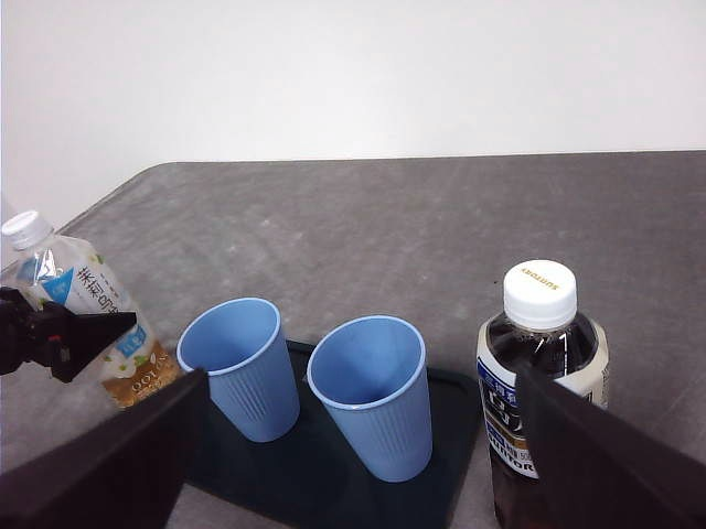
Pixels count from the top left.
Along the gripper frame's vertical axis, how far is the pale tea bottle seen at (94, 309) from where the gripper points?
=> Down by 0.116 meters.
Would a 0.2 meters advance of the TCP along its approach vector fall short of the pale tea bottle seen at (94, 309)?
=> Yes.
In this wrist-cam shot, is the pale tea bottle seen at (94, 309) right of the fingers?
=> No.
